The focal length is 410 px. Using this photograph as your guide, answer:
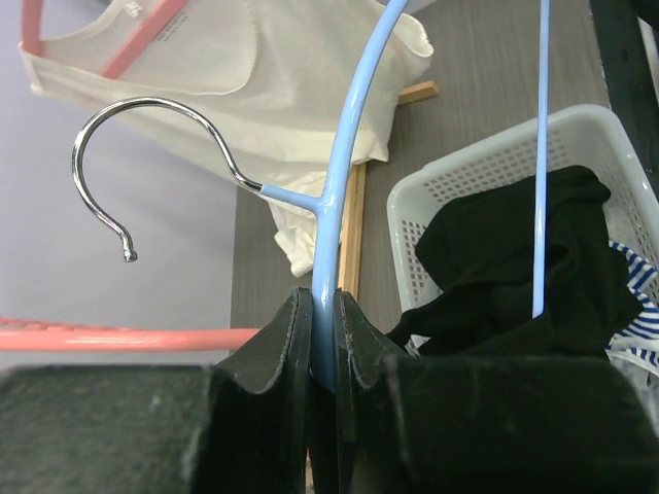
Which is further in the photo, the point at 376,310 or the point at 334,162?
the point at 376,310

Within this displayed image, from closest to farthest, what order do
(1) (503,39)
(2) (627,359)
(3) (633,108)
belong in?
(2) (627,359) → (3) (633,108) → (1) (503,39)

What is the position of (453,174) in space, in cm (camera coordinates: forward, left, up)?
(50.3, -15.3, 9.3)

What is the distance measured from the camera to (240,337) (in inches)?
9.14

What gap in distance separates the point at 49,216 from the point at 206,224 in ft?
0.93

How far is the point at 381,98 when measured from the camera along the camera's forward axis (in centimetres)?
53.2

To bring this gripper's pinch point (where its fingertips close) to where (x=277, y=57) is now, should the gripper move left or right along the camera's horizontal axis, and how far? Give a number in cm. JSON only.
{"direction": "left", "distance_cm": 5.8}

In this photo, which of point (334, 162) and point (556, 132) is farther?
point (556, 132)

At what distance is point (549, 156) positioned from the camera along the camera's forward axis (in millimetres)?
465

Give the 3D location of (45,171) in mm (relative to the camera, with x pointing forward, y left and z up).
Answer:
(615, 438, 120)

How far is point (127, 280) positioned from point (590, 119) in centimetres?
70.2

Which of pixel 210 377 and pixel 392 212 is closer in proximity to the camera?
pixel 210 377

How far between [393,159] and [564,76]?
0.861 feet

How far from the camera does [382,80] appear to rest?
510 mm

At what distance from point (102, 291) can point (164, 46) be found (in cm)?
40.6

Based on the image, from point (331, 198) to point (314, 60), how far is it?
37.4 centimetres

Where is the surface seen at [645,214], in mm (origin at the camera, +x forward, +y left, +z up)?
(366, -288, 32)

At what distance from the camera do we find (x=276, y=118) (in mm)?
584

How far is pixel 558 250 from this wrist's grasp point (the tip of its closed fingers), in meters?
0.28

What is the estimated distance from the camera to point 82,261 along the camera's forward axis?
0.64 meters

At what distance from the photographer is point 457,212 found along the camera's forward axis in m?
0.45

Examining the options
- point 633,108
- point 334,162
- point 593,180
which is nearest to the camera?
point 334,162

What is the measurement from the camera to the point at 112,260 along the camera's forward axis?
67.7 cm

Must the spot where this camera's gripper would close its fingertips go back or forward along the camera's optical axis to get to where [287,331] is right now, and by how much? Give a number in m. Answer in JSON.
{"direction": "back", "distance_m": 0.050}

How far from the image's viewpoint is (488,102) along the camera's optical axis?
0.59 metres

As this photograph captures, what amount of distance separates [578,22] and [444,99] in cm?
19.5

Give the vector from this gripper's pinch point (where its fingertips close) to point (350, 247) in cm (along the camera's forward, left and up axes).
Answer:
(50.5, -3.6, 2.1)
